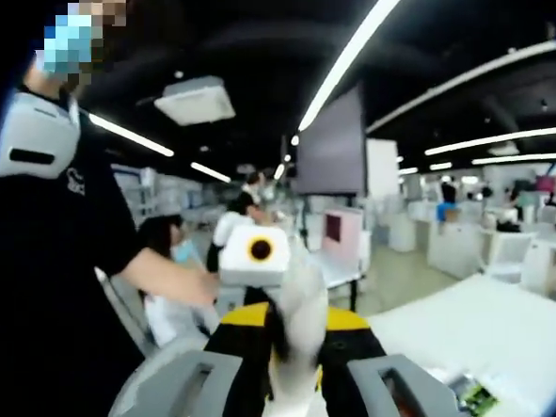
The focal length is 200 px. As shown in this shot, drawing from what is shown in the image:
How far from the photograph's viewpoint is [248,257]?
19.1cm

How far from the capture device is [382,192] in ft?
13.118

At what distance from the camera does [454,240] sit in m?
1.801

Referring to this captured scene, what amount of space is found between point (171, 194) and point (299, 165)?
192.39 inches

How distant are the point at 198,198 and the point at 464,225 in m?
5.710

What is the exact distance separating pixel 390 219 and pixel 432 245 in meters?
1.272

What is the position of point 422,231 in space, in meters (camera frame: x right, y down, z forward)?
(2.581, 0.390, 2.884)

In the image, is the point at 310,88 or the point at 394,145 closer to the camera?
the point at 310,88

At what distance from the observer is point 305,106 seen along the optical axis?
10.204 feet

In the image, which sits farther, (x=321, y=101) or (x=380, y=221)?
(x=380, y=221)

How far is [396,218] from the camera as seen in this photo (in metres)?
3.322

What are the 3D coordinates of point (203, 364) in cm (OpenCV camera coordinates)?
(-2.6, 5.1, 4.8)

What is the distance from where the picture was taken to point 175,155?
16.570 ft

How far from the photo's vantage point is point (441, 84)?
1638 millimetres

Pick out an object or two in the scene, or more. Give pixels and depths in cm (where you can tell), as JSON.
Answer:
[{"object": "counter", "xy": [491, 332]}, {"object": "tube", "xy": [300, 332], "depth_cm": 7.8}]

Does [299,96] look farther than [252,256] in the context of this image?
Yes

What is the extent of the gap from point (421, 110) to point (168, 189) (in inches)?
244.21

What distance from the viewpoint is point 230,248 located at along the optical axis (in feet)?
0.635
